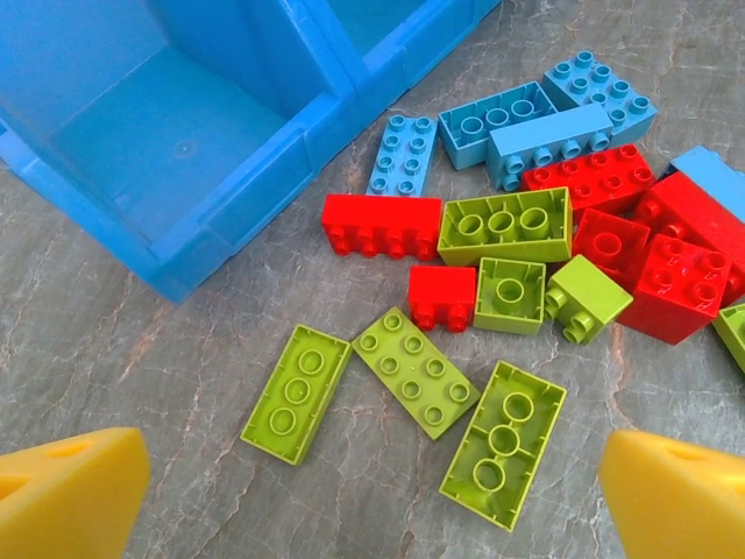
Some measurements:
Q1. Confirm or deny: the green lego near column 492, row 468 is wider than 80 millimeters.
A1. nope

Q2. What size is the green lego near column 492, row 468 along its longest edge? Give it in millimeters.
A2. approximately 63 millimeters

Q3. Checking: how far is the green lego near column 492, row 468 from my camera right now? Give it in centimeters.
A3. approximately 19.6 centimeters

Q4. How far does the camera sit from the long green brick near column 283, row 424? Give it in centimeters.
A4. approximately 22.8 centimeters

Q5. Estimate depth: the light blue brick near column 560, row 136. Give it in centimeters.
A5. approximately 24.7 centimeters

